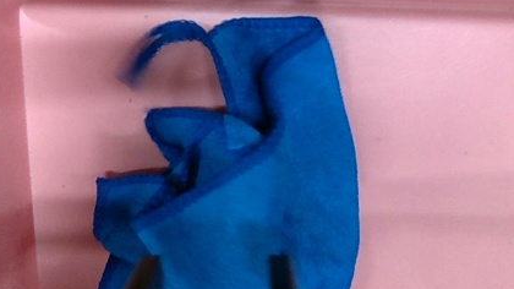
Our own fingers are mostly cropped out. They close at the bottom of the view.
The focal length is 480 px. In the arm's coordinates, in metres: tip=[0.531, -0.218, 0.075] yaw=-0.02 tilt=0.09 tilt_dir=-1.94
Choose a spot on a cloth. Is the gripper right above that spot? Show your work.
Cloth: at (257, 185)
Spot straight below the gripper: (222, 228)
Error right in the image ≈ 0.016 m
Error up in the image ≈ 0.019 m
Image right, in the arm's axes = (cos(yaw), sin(yaw)) = (cos(-0.02), sin(-0.02)) = (1.000, -0.020)
Image up, in the arm's axes = (-sin(yaw), cos(yaw)) = (0.020, 1.000)
Move = error right * image right + error up * image up = 0.016 * (1.000, -0.020) + 0.019 * (0.020, 1.000) = (0.016, 0.019) m
Target = tip + move = (0.531, -0.218) + (0.016, 0.019) = (0.547, -0.199) m
Distance to move = sqrt(0.016^2 + 0.019^2) = 0.025 m
Lined up (within 0.02 m)? 0.025 >= 0.02, so no
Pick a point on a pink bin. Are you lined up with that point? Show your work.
Pink bin: at (488, 76)
Spot straight below the gripper: (222, 228)
Error right in the image ≈ 0.128 m
Error up in the image ≈ 0.060 m
Image right, in the arm's axes = (cos(yaw), sin(yaw)) = (cos(-0.02), sin(-0.02)) = (1.000, -0.020)
Image up, in the arm's axes = (-sin(yaw), cos(yaw)) = (0.020, 1.000)
Move = error right * image right + error up * image up = 0.128 * (1.000, -0.020) + 0.060 * (0.020, 1.000) = (0.129, 0.057) m
Target = tip + move = (0.531, -0.218) + (0.129, 0.057) = (0.660, -0.161) m
Distance to move = sqrt(0.129^2 + 0.057^2) = 0.141 m
Lined up (within 0.02 m)? 0.141 >= 0.02, so no
